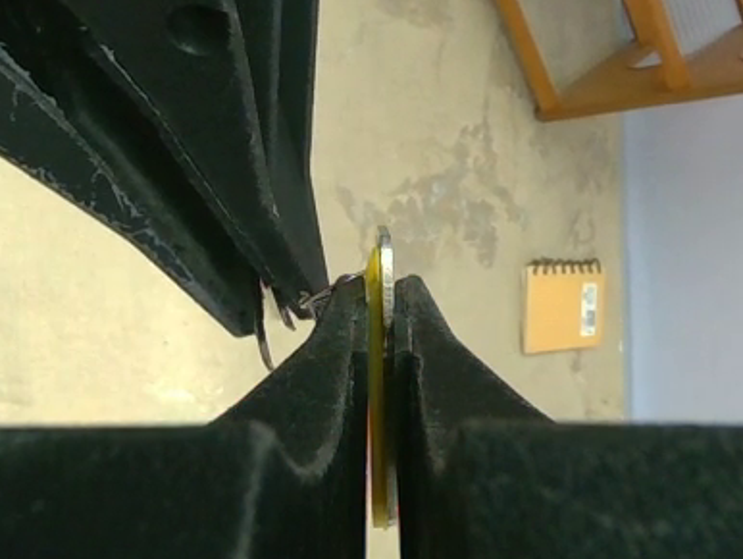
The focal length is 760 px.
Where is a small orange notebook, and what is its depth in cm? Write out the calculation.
Position in the image: (563, 301)
Endpoints: (563, 261), (563, 349)
Size in the image = 349 - 261 = 88 px
Physical size ≈ 8.4 cm
Distance from the camera = focal length × physical size / size in the image = 760 × 8.4 / 88 = 72.5 cm
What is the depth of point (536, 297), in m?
0.697
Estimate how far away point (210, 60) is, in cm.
10.0
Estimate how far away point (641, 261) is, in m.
0.804
